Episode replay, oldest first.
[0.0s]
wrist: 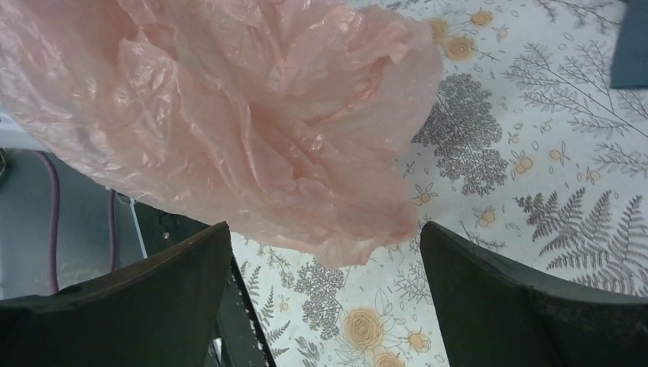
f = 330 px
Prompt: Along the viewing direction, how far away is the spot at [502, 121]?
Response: From the look of it, the spot at [502, 121] is 0.32 m from the camera.

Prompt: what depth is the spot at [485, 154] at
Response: The camera is separated from the spot at [485, 154] by 0.32 m.

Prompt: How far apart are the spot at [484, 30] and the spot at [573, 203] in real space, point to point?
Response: A straight line from the spot at [484, 30] to the spot at [573, 203] would be 0.19 m long.

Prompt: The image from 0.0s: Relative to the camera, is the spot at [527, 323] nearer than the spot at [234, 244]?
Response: Yep.

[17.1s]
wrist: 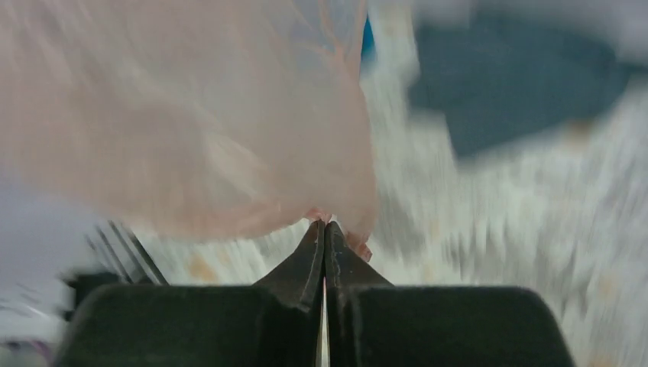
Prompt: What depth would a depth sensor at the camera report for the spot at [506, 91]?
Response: From the look of it, the spot at [506, 91] is 0.47 m from the camera.

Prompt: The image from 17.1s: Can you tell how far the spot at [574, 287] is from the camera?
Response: Relative to the camera, the spot at [574, 287] sits at a depth of 0.35 m.

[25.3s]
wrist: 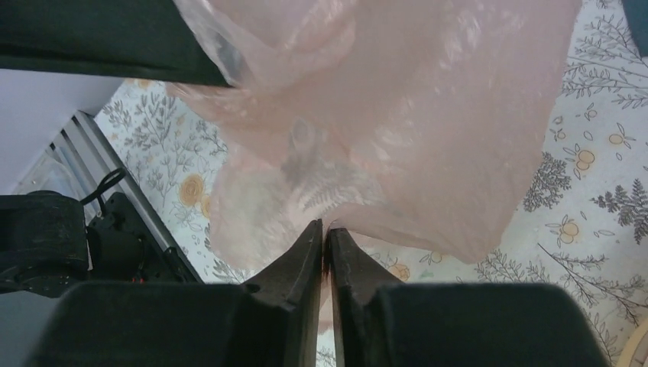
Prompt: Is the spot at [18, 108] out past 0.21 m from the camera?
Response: Yep.

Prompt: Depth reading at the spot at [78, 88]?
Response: The distance between the lens and the spot at [78, 88] is 0.53 m.

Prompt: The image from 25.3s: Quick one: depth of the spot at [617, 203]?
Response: From where the picture was taken, the spot at [617, 203] is about 0.24 m away.

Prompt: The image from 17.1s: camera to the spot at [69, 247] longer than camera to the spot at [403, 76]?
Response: Yep.

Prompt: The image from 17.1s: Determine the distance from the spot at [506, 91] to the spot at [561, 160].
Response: Straight-line distance, the spot at [506, 91] to the spot at [561, 160]: 0.12 m.

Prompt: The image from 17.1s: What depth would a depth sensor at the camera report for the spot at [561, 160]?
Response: The camera sees the spot at [561, 160] at a depth of 0.42 m.

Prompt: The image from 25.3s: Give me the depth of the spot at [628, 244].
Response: The spot at [628, 244] appears at a camera distance of 0.23 m.

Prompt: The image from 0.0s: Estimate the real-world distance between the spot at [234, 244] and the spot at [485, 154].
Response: The straight-line distance between the spot at [234, 244] and the spot at [485, 154] is 0.30 m.

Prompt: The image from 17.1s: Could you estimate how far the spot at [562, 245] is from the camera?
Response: The image puts the spot at [562, 245] at a depth of 0.37 m.

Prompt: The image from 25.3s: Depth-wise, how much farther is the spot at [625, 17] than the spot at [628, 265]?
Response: From the camera, the spot at [625, 17] is more distant than the spot at [628, 265] by 0.04 m.

